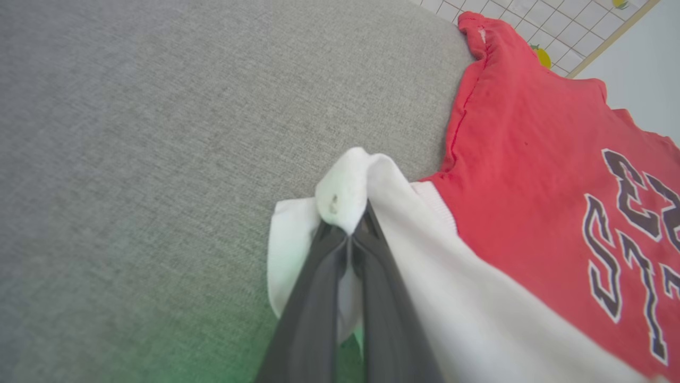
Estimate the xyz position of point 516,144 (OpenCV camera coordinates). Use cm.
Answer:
(11.1, -2.3, 16.0)

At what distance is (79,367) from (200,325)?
0.112ft

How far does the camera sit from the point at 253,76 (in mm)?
136

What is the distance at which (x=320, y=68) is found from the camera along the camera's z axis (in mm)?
153

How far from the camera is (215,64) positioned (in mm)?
134

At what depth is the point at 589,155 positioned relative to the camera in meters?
0.179

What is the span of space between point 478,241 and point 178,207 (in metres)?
0.125

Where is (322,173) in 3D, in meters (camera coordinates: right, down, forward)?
(-0.007, -0.004, 0.117)

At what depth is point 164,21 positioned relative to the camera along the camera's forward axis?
0.142m

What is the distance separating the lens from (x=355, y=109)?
5.63 inches

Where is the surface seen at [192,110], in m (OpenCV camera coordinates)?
(-0.067, -0.033, 0.117)

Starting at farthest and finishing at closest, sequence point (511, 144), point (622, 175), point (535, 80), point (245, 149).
point (535, 80), point (622, 175), point (511, 144), point (245, 149)

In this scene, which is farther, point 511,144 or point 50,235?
point 511,144

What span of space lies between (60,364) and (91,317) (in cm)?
1.4

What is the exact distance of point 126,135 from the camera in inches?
4.11

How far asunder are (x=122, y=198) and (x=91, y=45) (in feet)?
0.300

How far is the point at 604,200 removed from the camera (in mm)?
158

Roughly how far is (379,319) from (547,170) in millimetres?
161

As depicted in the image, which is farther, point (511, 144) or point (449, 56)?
point (449, 56)

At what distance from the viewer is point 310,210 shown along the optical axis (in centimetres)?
10.1

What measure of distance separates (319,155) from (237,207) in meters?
0.043

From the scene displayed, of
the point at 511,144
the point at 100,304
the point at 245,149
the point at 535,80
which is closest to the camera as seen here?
the point at 100,304

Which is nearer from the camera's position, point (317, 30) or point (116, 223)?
point (116, 223)
